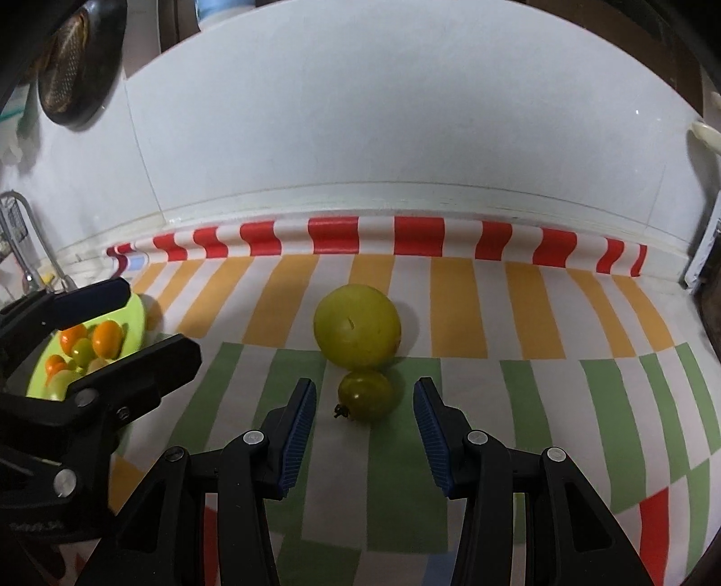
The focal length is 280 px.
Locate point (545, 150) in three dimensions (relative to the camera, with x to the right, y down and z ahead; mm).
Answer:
(158, -140, 175)

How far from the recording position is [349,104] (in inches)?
6.97

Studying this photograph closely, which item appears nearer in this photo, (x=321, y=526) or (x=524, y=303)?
(x=321, y=526)

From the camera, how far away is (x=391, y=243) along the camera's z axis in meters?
0.24

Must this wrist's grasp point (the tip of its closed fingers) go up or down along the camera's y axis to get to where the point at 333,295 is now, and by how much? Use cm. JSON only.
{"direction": "up", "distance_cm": 4.5}

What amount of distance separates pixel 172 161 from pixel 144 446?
27.4 centimetres

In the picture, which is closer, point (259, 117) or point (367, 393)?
point (367, 393)

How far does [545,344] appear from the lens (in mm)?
168

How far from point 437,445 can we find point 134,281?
38.2cm

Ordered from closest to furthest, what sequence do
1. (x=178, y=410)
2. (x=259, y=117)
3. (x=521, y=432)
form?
(x=521, y=432)
(x=178, y=410)
(x=259, y=117)

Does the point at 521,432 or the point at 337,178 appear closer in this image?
the point at 521,432

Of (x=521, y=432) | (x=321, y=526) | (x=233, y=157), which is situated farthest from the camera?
(x=233, y=157)

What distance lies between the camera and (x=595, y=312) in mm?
183

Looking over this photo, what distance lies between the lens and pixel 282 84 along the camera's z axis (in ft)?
0.54

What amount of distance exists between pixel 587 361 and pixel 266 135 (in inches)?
12.52

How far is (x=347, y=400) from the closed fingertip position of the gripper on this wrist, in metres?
0.01

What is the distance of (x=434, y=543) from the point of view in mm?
93

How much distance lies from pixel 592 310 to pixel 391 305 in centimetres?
18.9

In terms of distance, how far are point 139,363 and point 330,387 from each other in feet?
0.37

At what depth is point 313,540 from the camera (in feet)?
0.32

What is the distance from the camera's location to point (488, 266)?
0.23 metres

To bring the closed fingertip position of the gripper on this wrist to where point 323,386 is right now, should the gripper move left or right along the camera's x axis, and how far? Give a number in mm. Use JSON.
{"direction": "left", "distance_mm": 26}

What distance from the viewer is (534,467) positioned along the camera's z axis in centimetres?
6.3

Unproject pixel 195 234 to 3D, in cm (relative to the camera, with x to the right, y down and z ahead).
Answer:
(-17.9, -8.0, 24.8)

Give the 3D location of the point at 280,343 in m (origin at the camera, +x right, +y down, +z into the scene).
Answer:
(-0.058, 0.023, 0.187)

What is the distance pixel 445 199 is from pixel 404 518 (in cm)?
23.7

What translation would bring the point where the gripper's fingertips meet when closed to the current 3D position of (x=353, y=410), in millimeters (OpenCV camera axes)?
(-6, 13, 4)
